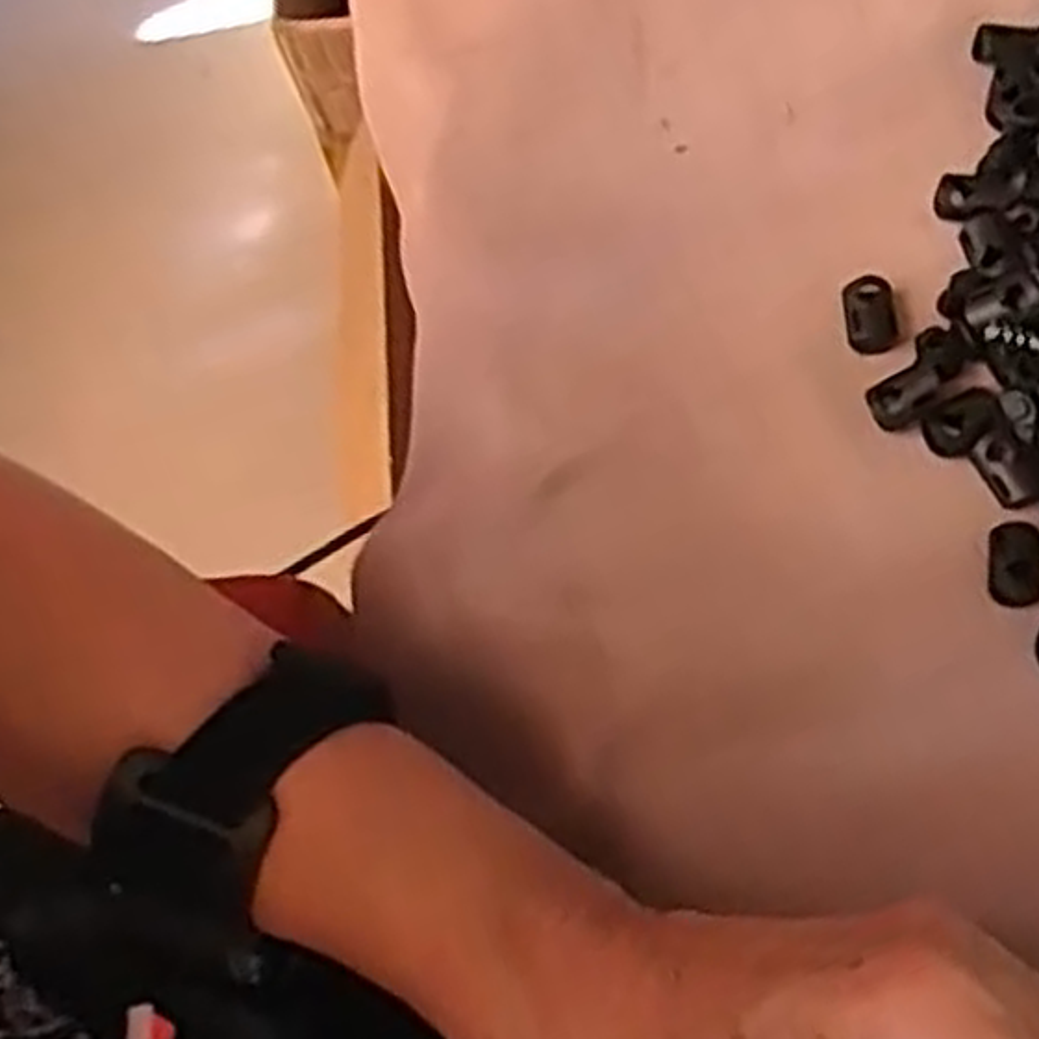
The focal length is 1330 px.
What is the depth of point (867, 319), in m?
0.361
